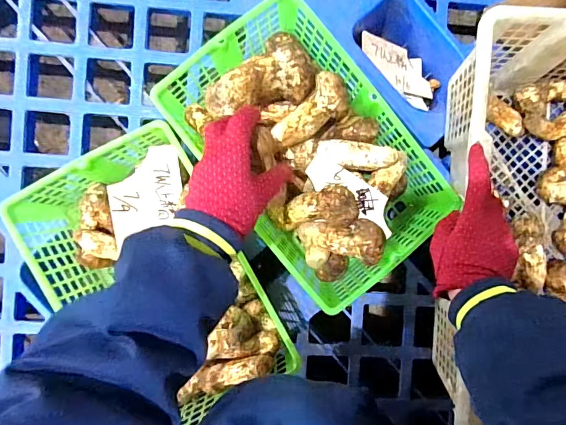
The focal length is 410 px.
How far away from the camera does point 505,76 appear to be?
20.52 inches

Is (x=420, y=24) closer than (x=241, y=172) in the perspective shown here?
No

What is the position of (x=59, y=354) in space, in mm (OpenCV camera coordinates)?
(-148, 95, 291)

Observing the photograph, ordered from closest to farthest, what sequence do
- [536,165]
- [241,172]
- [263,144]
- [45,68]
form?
[241,172] < [263,144] < [536,165] < [45,68]

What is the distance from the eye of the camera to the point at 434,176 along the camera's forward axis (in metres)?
0.483

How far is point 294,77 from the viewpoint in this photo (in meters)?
0.465

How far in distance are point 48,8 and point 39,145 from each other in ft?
0.748

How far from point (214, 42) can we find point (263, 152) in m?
0.156

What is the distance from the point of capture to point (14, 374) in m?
0.272

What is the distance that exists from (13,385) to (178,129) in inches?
11.89

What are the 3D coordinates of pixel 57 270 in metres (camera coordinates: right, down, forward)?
(-0.270, 0.070, 0.524)

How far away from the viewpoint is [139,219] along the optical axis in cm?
52.6

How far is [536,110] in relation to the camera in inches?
20.62

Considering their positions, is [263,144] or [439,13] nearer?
[263,144]

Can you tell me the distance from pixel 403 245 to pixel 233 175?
24.1cm

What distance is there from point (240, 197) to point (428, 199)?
0.961 ft

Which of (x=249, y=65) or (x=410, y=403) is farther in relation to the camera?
(x=410, y=403)

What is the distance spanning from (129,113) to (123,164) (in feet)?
0.297

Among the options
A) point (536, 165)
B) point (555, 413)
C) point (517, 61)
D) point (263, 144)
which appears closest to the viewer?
point (555, 413)

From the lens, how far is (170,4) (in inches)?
23.29

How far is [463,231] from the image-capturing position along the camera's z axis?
1.284ft

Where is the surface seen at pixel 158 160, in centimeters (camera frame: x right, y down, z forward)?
(-15.4, -6.5, 53.0)

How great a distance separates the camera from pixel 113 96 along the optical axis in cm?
71.1
